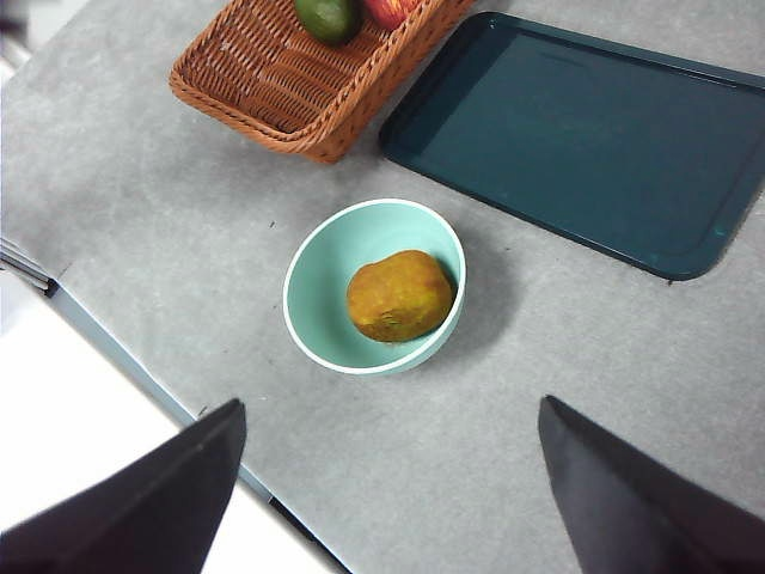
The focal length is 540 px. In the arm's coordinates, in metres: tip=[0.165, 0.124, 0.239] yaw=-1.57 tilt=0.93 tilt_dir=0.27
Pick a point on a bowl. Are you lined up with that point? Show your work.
Bowl: at (313, 299)
Spot straight below the gripper: (518, 521)
Gap right in the picture ~ -0.117 m
Gap up in the picture ~ 0.137 m
Picture right, in the arm's axes = (cos(yaw), sin(yaw)) = (cos(-1.57), sin(-1.57)) = (0.001, -1.000)
Picture up, in the arm's axes = (-sin(yaw), cos(yaw)) = (1.000, 0.001)
Move = gap right * picture right + gap up * picture up = -0.117 * (0.001, -1.000) + 0.137 * (1.000, 0.001) = (0.137, 0.117) m
Target = tip + move = (0.165, 0.124) + (0.137, 0.117) = (0.302, 0.241) m
Distance to move = sqrt(0.137**2 + 0.117**2) = 0.180 m
Lined up (within 0.02 m)? 0.180 >= 0.02, so no
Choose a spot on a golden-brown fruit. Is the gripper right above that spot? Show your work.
Golden-brown fruit: at (399, 295)
Spot straight below the gripper: (518, 521)
Gap right in the picture ~ -0.053 m
Gap up in the picture ~ 0.125 m
Picture right, in the arm's axes = (cos(yaw), sin(yaw)) = (cos(-1.57), sin(-1.57)) = (0.001, -1.000)
Picture up, in the arm's axes = (-sin(yaw), cos(yaw)) = (1.000, 0.001)
Move = gap right * picture right + gap up * picture up = -0.053 * (0.001, -1.000) + 0.125 * (1.000, 0.001) = (0.125, 0.053) m
Target = tip + move = (0.165, 0.124) + (0.125, 0.053) = (0.290, 0.177) m
Distance to move = sqrt(0.125**2 + 0.053**2) = 0.136 m
Lined up (within 0.02 m)? 0.136 >= 0.02, so no
